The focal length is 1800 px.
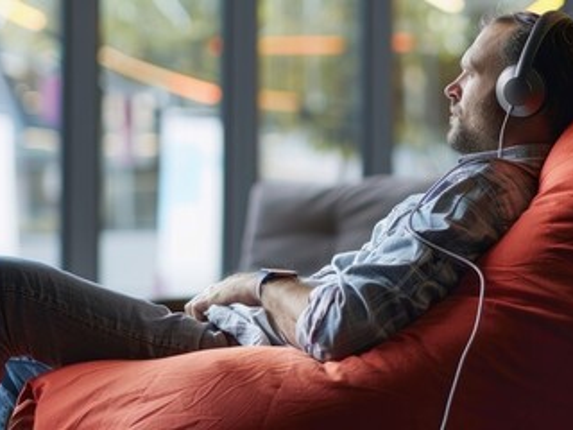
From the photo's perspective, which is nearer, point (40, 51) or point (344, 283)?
point (344, 283)

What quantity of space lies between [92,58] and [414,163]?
1856mm

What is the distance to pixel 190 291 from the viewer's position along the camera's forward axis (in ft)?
21.8

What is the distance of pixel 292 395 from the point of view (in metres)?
2.42

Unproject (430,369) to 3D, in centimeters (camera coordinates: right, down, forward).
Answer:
(19, 21, 242)

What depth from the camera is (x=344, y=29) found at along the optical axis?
23.8ft

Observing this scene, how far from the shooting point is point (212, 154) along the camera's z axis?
266 inches

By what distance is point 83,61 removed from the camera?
618cm

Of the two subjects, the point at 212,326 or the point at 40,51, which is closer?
the point at 212,326

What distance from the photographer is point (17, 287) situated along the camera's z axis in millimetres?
2695

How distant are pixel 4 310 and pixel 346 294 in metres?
0.55

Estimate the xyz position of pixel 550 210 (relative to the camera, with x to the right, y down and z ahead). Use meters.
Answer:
(0.37, -0.01, 2.50)

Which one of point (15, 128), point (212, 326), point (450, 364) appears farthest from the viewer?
point (15, 128)

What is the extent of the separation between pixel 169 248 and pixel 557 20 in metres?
4.12

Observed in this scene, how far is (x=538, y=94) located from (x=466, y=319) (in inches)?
15.4

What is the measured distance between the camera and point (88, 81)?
20.3 feet

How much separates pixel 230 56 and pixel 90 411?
14.1 ft

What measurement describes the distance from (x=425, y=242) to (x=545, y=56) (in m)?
0.36

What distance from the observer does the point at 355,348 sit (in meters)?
2.49

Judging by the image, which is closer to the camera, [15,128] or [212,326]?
[212,326]

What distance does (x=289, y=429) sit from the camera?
2397mm

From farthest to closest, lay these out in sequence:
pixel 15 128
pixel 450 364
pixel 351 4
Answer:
pixel 351 4
pixel 15 128
pixel 450 364

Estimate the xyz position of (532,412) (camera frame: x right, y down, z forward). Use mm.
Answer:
(330, 266, 2408)
